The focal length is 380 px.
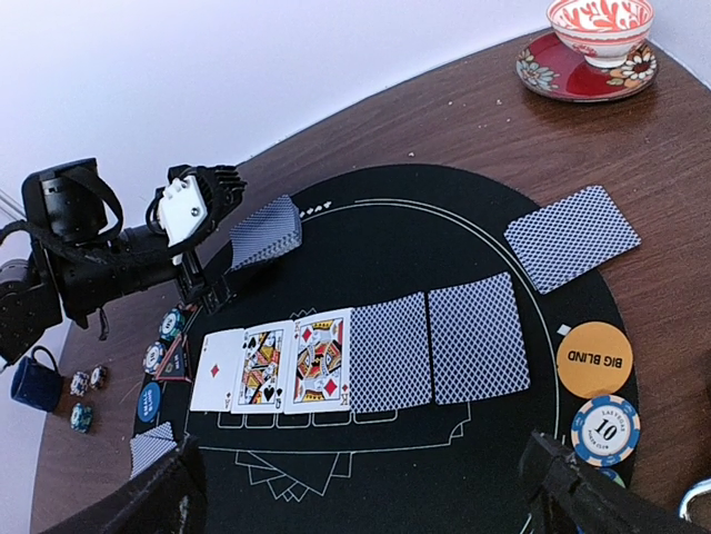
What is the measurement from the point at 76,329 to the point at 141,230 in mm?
536

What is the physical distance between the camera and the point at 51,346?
603mm

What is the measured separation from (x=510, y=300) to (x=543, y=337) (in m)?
0.04

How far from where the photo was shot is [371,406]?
251 mm

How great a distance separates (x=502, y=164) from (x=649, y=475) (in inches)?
10.58

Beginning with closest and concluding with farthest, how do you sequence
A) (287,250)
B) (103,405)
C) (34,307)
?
(34,307) → (287,250) → (103,405)

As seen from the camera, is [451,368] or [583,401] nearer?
[583,401]

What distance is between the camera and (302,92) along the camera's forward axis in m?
0.50

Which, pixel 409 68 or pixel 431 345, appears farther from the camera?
pixel 409 68

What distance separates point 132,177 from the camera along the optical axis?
1.971 ft

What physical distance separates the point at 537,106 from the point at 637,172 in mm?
132

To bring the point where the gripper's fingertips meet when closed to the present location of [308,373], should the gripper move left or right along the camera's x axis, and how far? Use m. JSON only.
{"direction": "left", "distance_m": 0.043}

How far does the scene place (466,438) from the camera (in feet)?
0.69

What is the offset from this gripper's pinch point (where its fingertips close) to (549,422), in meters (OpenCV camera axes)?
(0.109, 0.038, 0.097)

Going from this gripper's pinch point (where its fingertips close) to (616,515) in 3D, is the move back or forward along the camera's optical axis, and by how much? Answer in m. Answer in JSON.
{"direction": "back", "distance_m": 0.043}

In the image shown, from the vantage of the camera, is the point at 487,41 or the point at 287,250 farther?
the point at 487,41

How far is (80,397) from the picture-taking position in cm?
47.1

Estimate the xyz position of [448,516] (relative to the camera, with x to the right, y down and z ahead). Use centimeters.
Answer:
(5.2, 15.1, 18.7)

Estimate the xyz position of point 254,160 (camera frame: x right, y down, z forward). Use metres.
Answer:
(-0.163, -0.158, 0.549)

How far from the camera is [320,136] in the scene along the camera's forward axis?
0.49 m

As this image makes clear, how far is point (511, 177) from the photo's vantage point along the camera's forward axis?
30.0 centimetres

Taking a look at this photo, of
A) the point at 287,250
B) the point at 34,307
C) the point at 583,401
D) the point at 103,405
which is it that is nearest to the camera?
the point at 583,401

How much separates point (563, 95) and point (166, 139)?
0.57m

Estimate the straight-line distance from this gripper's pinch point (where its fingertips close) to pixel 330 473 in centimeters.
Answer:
17.4

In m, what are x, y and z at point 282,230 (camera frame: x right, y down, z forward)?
(-0.082, -0.035, 0.388)

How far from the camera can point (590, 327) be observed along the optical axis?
0.20 meters

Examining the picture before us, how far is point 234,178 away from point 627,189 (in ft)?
1.00
